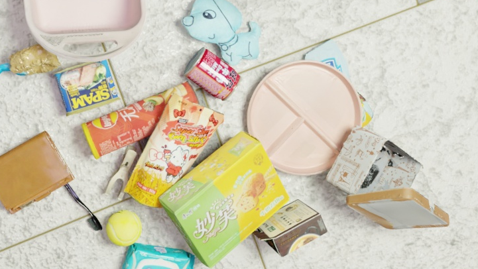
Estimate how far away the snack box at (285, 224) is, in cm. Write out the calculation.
Edges: (264, 242), (318, 212)
True span across the view ≈ 11.8 cm
Span in pixels = √((318 − 264)² + (242 − 212)²) = 62 px
Focal length ≈ 610 px
Depth = focal length × true span / span in pixels = 610 × 11.8 / 62 = 116.1 cm
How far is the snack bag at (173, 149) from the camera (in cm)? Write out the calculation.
Edges: (199, 104), (147, 205)
True span across the view ≈ 20.9 cm
Span in pixels = √((199 − 147)² + (205 − 104)²) = 114 px
Depth = focal length × true span / span in pixels = 610 × 20.9 / 114 = 111.8 cm
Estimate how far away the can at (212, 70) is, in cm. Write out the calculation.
Edges: (191, 58), (233, 89)
True span across the view ≈ 10.0 cm
Span in pixels = √((233 − 191)² + (89 − 58)²) = 52 px
Depth = focal length × true span / span in pixels = 610 × 10.0 / 52 = 117.3 cm
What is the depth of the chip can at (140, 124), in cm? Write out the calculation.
Edges: (87, 142), (197, 96)
True span across the view ≈ 21.9 cm
Span in pixels = √((197 − 87)² + (142 − 96)²) = 119 px
Depth = focal length × true span / span in pixels = 610 × 21.9 / 119 = 112.3 cm
